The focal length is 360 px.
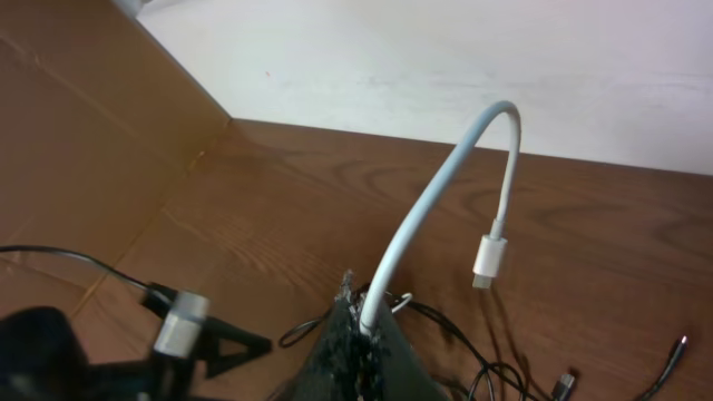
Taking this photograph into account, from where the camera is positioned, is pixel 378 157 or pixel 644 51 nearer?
pixel 644 51

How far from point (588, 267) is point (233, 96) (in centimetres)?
89.4

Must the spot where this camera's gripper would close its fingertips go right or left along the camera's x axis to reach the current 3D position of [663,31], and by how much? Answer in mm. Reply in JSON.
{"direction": "right", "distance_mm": 292}

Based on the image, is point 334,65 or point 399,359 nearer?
point 399,359

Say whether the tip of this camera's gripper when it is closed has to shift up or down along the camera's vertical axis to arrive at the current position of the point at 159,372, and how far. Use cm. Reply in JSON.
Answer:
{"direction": "down", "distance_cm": 11.6}

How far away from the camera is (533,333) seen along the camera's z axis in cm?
43.2

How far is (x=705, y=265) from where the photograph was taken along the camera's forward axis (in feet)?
1.291

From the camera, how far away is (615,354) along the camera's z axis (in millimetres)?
386

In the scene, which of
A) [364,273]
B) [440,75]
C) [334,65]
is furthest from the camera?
[334,65]

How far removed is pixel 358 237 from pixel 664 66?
457mm

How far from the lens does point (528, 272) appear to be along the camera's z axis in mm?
473

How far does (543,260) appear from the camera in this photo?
47.4 cm

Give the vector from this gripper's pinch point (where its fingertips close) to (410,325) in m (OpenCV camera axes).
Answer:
(0.081, 0.143, 0.411)

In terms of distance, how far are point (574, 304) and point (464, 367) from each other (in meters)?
0.152

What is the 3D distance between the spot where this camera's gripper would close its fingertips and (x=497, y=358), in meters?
0.414

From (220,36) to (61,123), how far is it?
425 millimetres

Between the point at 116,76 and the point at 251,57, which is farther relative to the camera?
the point at 116,76

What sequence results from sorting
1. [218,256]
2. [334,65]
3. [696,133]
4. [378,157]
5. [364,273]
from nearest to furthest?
[696,133] → [364,273] → [334,65] → [378,157] → [218,256]

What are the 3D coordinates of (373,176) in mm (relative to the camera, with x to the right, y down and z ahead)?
(40, -43, 702)

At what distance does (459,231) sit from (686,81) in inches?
12.11

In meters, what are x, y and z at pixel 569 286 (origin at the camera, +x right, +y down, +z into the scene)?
(0.267, 0.109, 0.443)

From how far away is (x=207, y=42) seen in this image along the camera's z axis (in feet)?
2.638

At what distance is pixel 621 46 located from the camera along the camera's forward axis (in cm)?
36.6

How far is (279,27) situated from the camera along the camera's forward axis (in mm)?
625

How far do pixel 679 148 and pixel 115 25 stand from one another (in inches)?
43.54

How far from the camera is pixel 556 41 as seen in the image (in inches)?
15.62

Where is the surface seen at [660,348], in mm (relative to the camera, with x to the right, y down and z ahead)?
(320, 156, 373)
